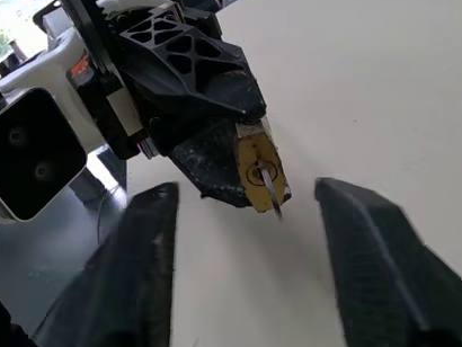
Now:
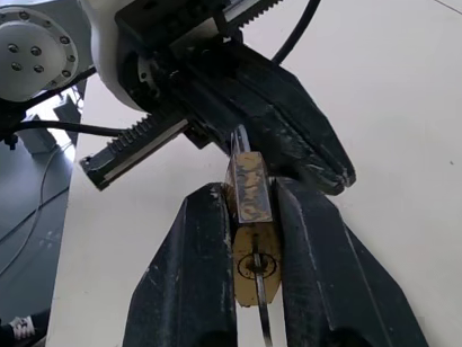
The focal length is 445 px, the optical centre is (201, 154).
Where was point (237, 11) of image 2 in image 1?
moved
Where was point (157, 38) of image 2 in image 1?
moved
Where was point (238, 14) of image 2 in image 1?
moved
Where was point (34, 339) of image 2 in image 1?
out of view
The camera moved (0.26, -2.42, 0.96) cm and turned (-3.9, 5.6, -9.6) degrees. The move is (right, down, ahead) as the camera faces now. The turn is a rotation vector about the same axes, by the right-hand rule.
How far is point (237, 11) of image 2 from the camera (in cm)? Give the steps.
Match in image 1: it moved, so can't triangulate
Depth by eye ≈ 17.3 cm
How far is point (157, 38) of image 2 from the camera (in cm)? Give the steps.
Match in image 1: it moved, so can't triangulate
Depth by eye ≈ 15.0 cm
